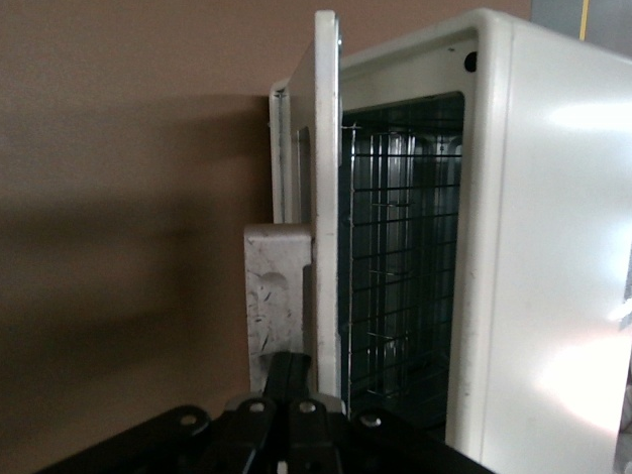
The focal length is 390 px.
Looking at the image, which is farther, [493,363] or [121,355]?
[121,355]

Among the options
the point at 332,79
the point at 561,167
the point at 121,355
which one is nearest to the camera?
the point at 332,79

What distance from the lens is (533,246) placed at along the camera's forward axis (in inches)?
6.91

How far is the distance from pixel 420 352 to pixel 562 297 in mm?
232

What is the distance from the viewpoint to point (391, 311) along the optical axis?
1.248ft

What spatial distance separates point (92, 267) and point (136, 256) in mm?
28

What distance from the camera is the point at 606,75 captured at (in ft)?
0.622

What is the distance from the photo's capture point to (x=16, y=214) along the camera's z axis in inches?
9.21

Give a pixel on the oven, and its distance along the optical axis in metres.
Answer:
(538, 247), 0.179 metres

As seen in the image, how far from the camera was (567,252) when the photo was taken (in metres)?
0.196

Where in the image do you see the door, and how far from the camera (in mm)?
(325, 195), 128 mm

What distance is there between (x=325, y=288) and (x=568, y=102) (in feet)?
0.469

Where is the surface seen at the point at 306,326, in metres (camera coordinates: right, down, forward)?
(-0.004, 0.035, 0.153)

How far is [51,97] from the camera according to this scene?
0.772 ft

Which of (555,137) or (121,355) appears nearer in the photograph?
(555,137)

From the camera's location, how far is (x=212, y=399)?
0.327 metres

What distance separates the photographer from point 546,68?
6.28 inches

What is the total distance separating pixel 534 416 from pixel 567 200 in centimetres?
11.5

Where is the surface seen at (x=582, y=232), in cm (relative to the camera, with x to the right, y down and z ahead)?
(14.1, -0.2, 20.2)
